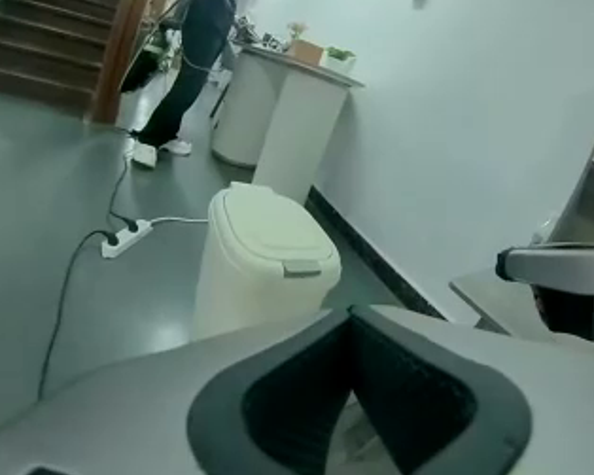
### What's the z-distance of point x=294, y=248 from the camera?
about 52.0 cm

### Give me the range from the camera to point x=451, y=220.
about 100.5 cm

### Do you think point x=174, y=286 or point x=371, y=263 is closer to the camera?
point x=174, y=286

### Which of point x=110, y=152 or point x=243, y=267 is the shorter distance from the camera?
point x=243, y=267

### How far does point x=294, y=248 sit from point x=243, y=267?
about 10.1 cm

### how far is it point x=451, y=220 to point x=110, y=152
about 172.9 cm

### Measure how far point x=371, y=263 and point x=174, y=286 are from each other.
about 86.5 cm

### Please report the distance between the lens and point x=381, y=231.
about 133.3 cm

